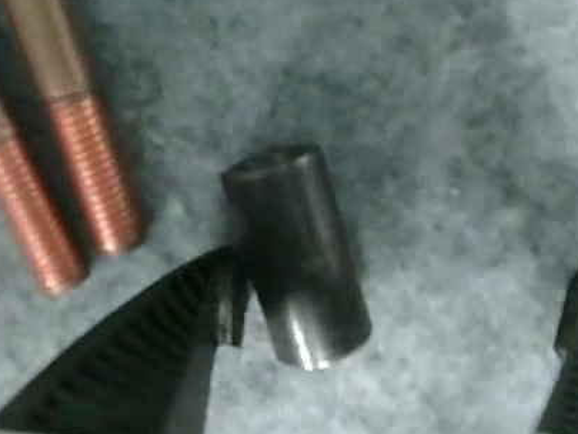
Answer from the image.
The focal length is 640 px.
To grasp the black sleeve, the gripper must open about 0.8 inches.
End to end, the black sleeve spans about 1.5 inches.
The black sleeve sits 4.2 inches from the camera.
